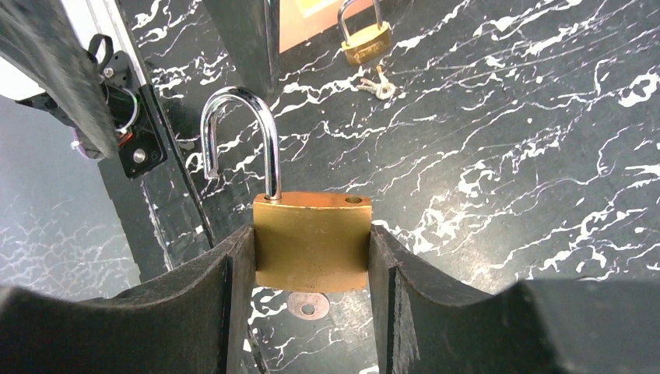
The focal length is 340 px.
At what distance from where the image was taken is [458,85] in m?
0.402

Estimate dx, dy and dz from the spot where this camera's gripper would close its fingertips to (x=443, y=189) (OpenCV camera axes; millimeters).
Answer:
(139, -18, 245)

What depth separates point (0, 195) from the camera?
0.557 m

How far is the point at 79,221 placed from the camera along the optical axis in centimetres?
51.3

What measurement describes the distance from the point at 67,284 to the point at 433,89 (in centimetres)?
59.7

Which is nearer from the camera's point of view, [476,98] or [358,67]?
[476,98]

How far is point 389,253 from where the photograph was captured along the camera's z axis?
10.4cm

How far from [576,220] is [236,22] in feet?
1.280

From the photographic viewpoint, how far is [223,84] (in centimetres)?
47.7

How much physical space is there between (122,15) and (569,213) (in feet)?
2.254

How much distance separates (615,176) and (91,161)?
0.695 m

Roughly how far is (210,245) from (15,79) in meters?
0.271

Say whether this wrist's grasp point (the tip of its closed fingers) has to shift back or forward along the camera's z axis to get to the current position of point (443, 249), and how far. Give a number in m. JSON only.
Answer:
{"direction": "forward", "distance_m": 0.238}

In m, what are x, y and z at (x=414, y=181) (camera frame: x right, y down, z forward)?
(0.100, -0.011, 0.403)

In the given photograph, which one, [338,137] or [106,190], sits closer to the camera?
[338,137]

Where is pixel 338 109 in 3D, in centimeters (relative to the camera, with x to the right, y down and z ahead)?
(1.0, -10.4, 43.4)

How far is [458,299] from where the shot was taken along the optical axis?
67mm

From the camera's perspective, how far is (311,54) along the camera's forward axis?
450 millimetres

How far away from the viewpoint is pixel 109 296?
486mm

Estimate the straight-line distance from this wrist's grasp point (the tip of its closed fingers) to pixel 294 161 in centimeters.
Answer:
29.9

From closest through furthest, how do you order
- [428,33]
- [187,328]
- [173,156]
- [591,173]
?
[187,328], [591,173], [428,33], [173,156]

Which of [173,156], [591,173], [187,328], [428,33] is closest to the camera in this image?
[187,328]

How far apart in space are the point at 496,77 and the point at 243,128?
32.4 cm

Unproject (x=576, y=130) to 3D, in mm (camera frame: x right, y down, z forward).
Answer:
(271, -66, 368)

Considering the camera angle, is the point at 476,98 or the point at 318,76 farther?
the point at 318,76

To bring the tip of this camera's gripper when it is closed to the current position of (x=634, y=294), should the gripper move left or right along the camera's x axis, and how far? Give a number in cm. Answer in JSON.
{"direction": "right", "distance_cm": 3.8}

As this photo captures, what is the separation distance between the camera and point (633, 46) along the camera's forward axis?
0.364 meters
